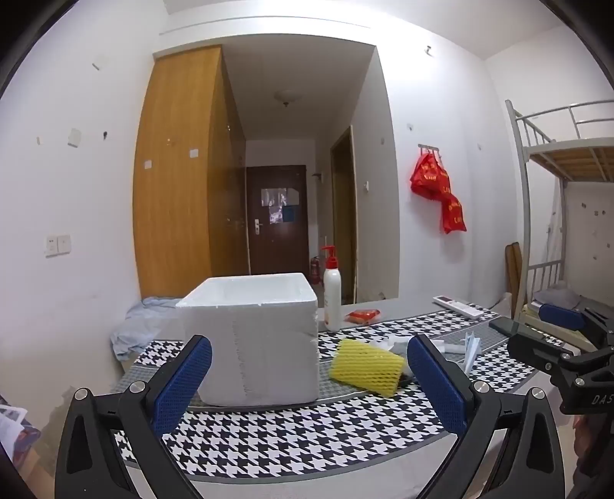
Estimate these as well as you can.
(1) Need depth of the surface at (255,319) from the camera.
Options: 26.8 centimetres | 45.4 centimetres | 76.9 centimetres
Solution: 26.8 centimetres
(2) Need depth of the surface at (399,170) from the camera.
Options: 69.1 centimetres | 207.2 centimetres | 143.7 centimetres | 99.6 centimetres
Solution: 143.7 centimetres
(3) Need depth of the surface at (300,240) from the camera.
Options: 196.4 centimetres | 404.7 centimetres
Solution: 404.7 centimetres
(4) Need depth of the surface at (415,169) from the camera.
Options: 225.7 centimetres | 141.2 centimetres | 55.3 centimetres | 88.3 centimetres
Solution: 141.2 centimetres
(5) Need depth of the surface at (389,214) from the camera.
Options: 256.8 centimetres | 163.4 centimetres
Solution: 163.4 centimetres
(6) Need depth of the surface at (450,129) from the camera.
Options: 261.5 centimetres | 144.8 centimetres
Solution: 144.8 centimetres
